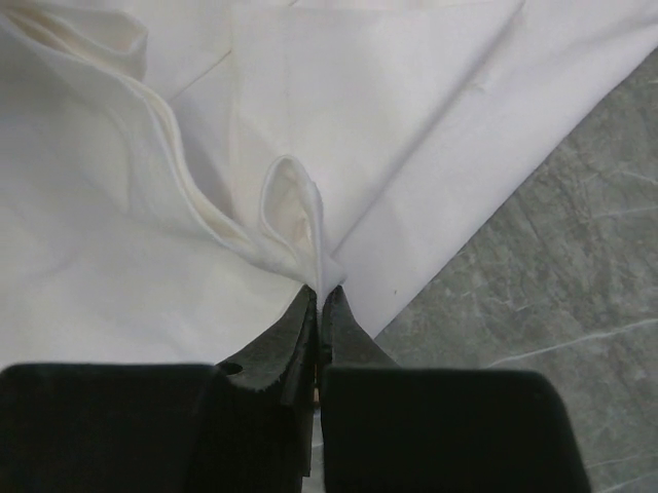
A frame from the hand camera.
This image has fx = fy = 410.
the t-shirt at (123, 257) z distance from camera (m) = 0.195
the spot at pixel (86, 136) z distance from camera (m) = 0.169
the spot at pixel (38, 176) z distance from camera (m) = 0.183
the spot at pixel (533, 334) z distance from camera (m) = 0.251
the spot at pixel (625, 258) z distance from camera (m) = 0.250
